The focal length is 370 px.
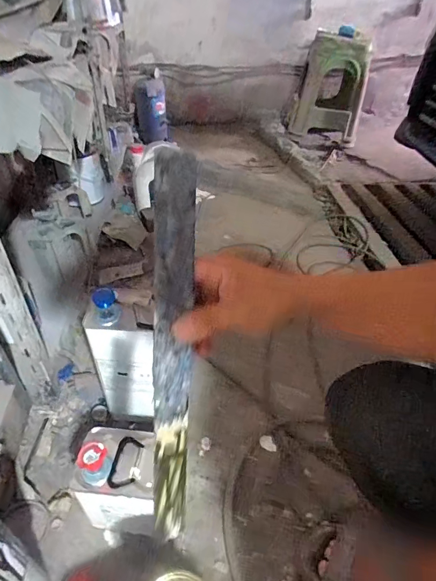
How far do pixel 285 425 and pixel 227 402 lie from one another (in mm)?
141

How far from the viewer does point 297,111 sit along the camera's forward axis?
8.025 ft

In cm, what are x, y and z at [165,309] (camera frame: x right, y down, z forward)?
(-4.0, 1.4, 28.0)

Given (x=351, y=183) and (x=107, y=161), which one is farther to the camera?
(x=351, y=183)

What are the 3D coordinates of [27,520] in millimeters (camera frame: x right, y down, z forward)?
(-352, 423, 679)

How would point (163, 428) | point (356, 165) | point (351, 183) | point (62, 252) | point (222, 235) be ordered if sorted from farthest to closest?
point (356, 165)
point (351, 183)
point (222, 235)
point (62, 252)
point (163, 428)

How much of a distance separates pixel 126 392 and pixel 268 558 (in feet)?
1.304

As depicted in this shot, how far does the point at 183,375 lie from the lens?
1.011 feet

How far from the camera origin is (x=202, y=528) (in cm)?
67.4

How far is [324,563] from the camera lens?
609mm

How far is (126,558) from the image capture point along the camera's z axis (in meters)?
0.636

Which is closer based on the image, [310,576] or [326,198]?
[310,576]

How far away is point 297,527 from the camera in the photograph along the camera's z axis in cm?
68.3

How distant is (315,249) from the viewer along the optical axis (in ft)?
4.816

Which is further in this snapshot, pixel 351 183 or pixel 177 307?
pixel 351 183

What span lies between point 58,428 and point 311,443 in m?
0.566

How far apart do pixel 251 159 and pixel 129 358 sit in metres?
1.858

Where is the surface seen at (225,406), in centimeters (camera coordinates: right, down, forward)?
(1.7, 27.3, 86.5)

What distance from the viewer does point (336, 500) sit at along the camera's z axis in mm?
711

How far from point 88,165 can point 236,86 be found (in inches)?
60.06

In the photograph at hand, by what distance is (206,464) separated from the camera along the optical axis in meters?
0.777

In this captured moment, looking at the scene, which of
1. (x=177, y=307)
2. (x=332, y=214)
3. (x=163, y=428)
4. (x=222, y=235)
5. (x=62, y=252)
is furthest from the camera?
(x=332, y=214)

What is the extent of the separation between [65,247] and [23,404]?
17.66 inches
